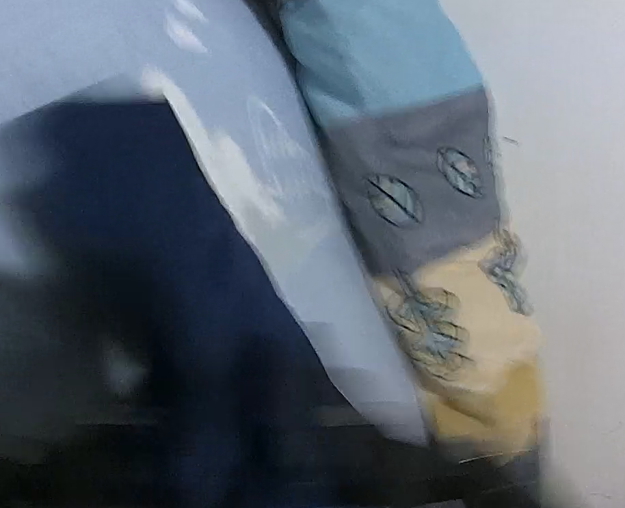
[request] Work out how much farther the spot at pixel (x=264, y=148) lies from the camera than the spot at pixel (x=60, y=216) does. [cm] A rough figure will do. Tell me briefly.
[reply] Around 14cm, I think.
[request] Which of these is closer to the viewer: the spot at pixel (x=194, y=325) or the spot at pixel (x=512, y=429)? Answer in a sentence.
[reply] The spot at pixel (x=194, y=325) is the nearer one.
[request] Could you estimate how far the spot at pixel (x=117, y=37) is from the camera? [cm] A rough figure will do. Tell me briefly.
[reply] 13cm or so.
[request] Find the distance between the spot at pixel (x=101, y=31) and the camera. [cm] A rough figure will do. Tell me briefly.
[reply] Maybe 12cm.
